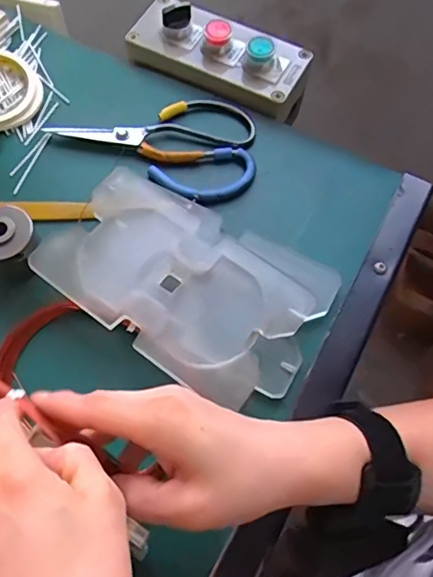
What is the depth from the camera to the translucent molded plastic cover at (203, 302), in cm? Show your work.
Edge pixels: (29, 255), (287, 389)
True size across the view: about 22.4 cm
Size in the image = sqrt((287 - 29)^2 + (389 - 255)^2) = 291 px
Focal length: about 520 px
Depth = focal length * true size / size in the image = 520 * 22.4 / 291 = 40.0 cm
